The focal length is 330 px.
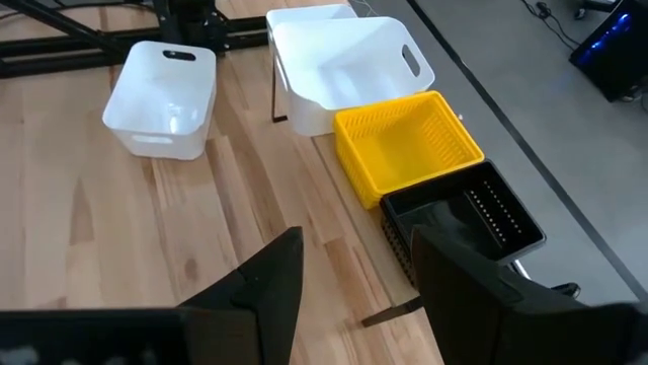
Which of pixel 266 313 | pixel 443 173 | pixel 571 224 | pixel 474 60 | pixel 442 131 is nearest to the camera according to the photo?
pixel 266 313

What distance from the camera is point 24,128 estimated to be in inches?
21.09

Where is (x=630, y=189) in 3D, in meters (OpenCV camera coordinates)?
(1.794, 0.025, 1.946)

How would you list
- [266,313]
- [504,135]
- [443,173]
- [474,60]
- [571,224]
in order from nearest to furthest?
1. [266,313]
2. [443,173]
3. [571,224]
4. [504,135]
5. [474,60]

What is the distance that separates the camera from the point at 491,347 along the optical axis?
6.3cm

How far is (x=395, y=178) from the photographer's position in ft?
1.38

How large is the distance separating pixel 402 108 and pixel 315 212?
0.23 m

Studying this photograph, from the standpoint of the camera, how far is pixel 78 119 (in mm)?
562

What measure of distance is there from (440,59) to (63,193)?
2.24 meters

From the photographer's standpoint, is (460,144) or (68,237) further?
(68,237)

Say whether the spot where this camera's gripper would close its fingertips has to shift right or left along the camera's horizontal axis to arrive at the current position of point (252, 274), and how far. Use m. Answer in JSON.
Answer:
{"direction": "left", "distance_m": 0.028}

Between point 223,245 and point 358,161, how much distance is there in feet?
0.90

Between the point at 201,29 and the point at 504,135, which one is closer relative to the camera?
the point at 201,29

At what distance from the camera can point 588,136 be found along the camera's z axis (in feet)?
6.92

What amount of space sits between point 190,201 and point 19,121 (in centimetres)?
32.3

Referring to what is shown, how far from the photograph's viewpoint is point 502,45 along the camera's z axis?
95.34 inches

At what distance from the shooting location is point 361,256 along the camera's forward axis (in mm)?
538

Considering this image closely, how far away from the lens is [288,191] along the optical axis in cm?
57.0

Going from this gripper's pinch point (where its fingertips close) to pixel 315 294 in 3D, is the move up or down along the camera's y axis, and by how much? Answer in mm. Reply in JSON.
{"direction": "down", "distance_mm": 147}

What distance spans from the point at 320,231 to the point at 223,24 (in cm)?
50.2

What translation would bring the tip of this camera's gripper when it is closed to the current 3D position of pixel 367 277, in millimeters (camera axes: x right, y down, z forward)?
(46, 128, 413)

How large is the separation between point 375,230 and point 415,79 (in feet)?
0.73

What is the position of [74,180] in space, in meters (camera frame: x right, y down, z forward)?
(-0.404, -0.006, 0.508)

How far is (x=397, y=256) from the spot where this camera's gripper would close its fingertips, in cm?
28.0

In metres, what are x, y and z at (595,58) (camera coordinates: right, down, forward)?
(1.880, -0.902, 2.305)

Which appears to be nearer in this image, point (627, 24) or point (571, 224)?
point (571, 224)

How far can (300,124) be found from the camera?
428 millimetres
